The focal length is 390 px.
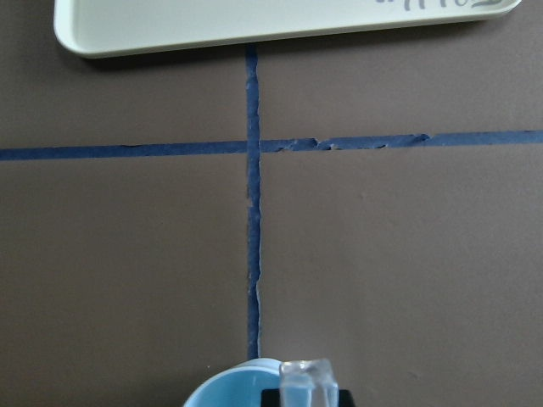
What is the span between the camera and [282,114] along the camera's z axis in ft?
1.000

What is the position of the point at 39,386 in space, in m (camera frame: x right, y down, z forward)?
(-0.164, 0.130, 0.275)

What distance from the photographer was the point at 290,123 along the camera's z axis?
0.303m

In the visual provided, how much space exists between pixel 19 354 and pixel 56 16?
10.58 inches

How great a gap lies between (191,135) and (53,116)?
116 millimetres

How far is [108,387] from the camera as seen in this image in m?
0.272

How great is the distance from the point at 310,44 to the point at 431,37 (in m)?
0.096

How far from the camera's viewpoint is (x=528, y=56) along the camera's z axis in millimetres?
301

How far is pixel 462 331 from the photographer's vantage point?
265 millimetres

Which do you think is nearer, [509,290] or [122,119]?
[509,290]

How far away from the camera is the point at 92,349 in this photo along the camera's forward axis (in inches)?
10.95

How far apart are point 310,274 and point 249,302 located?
4.8 cm

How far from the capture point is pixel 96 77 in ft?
1.057

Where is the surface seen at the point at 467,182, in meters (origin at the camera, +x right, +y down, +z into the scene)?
(0.141, -0.014, 0.285)

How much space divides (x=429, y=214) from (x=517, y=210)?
0.061 metres

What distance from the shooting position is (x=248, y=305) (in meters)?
0.277

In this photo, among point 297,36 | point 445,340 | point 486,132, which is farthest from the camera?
point 297,36

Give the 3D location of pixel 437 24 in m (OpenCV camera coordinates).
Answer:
(0.129, -0.140, 0.307)

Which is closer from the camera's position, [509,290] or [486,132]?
[509,290]

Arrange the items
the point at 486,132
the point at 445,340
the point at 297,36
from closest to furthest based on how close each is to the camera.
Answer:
the point at 445,340 → the point at 486,132 → the point at 297,36

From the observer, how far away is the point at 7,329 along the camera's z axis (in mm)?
285

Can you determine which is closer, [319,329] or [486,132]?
[319,329]

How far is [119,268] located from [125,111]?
0.407 feet
